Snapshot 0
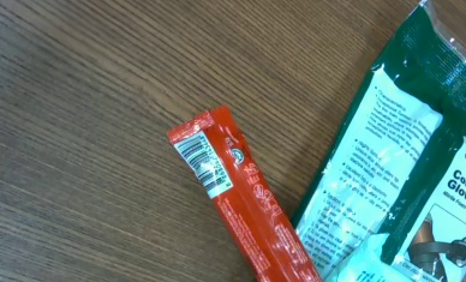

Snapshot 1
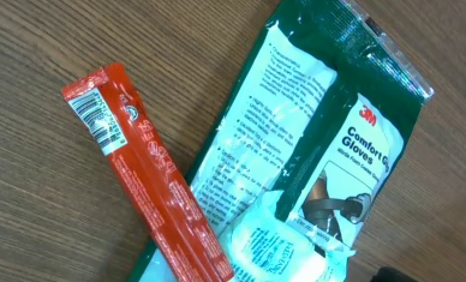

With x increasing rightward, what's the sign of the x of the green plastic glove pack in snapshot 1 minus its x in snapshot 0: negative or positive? Negative
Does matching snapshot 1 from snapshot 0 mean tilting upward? No
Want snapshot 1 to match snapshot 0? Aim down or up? Up
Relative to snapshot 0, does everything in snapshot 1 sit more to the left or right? Left
